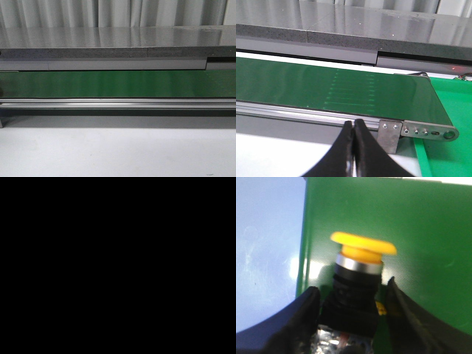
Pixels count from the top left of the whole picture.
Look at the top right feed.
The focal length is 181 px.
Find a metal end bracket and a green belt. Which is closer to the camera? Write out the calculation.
Metal end bracket: at (420, 130), depth ≈ 26.9 cm
Green belt: at (328, 88), depth ≈ 32.9 cm
Comparison: 26.9 < 32.9
Closer to the camera: metal end bracket
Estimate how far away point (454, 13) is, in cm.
102.8
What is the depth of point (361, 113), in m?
0.277
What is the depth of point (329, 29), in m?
0.571
